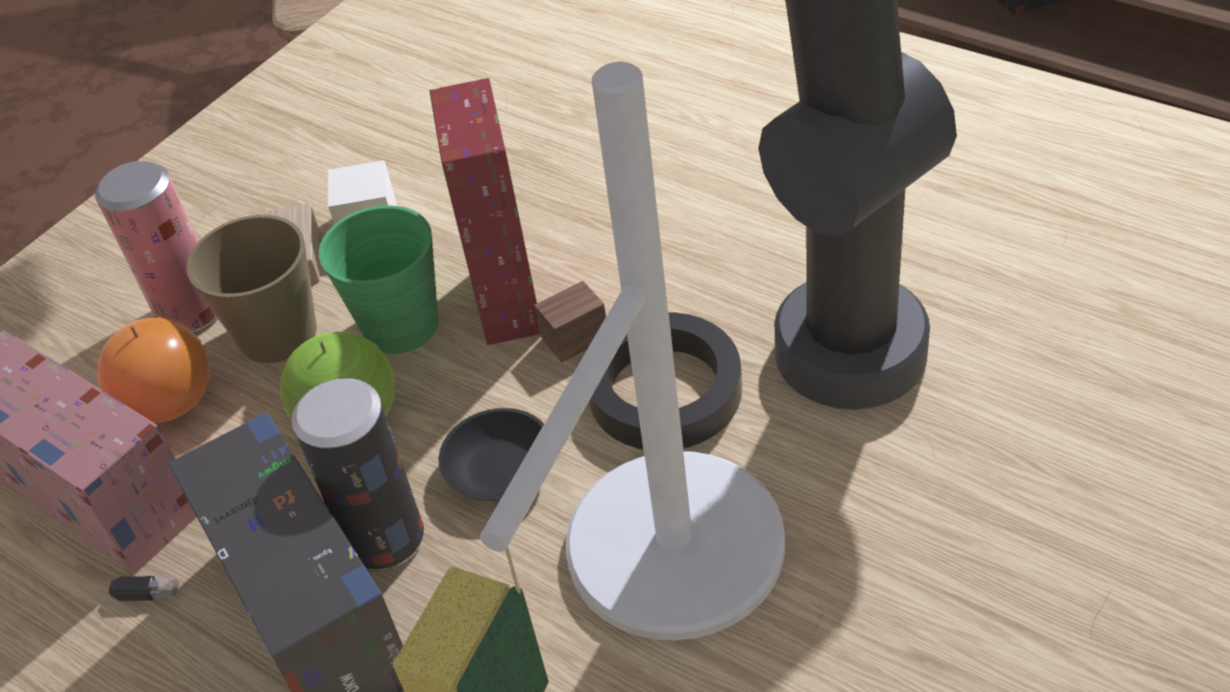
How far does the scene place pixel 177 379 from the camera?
3.149 ft

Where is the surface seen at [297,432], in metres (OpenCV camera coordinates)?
(-0.185, 0.051, 0.804)

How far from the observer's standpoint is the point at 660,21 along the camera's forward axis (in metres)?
1.281

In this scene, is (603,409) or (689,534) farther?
(603,409)

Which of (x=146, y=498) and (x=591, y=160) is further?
(x=591, y=160)

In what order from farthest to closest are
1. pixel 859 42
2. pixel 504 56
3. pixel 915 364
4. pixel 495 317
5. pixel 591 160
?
pixel 504 56, pixel 591 160, pixel 495 317, pixel 915 364, pixel 859 42

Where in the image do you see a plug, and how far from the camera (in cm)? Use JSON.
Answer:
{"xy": [143, 588], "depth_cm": 88.6}

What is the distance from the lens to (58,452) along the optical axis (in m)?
0.867

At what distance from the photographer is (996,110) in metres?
1.144

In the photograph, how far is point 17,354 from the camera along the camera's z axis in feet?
3.056

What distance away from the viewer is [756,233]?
1.072 meters

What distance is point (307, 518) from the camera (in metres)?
0.803

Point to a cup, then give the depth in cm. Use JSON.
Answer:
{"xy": [253, 266], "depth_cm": 104.2}

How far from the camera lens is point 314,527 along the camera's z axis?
798mm

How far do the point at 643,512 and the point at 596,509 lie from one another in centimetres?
3.1

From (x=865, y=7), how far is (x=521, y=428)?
0.371 metres

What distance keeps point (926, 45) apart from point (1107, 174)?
0.219 metres

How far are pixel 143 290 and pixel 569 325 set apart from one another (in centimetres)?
32.5

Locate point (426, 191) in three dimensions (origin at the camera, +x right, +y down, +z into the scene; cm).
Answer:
(-15.7, -12.8, 114.8)
